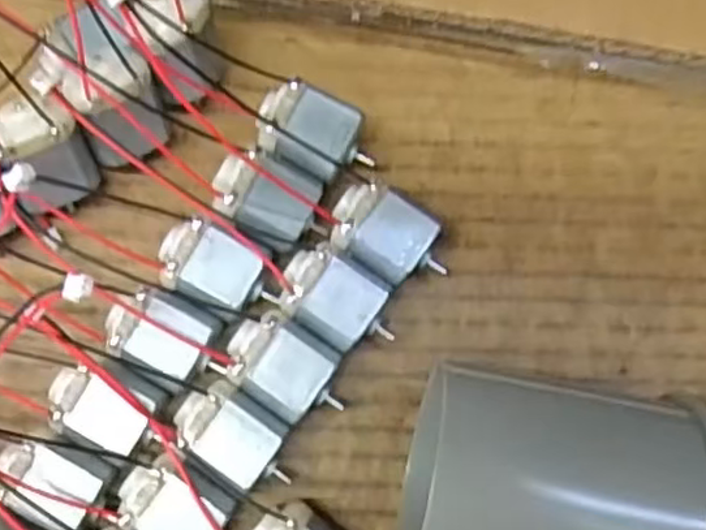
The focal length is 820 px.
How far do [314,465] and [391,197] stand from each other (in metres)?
0.065

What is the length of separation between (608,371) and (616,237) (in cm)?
3.3

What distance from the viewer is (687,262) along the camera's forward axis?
0.209 metres

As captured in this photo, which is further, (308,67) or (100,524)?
(308,67)

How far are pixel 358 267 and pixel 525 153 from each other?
0.183 ft

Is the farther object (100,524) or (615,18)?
(615,18)

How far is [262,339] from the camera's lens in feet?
0.586

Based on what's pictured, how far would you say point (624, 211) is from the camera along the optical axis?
0.686 feet

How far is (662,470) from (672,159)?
9.4cm

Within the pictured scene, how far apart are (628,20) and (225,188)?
3.99 inches

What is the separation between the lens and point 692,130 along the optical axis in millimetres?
214

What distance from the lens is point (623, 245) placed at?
8.17 inches

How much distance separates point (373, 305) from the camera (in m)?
0.185

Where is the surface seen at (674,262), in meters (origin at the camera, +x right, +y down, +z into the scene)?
(0.080, -0.001, 0.209)

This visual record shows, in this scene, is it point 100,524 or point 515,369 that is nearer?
point 100,524

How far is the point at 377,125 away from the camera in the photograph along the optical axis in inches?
8.15

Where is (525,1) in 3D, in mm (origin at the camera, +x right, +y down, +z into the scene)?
(40, -61, 195)

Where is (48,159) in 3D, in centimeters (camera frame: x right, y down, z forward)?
(-6.7, -2.3, 17.7)

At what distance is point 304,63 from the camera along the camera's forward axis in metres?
0.208

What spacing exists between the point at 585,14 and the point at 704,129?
47 mm

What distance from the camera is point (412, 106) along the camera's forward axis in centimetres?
20.9
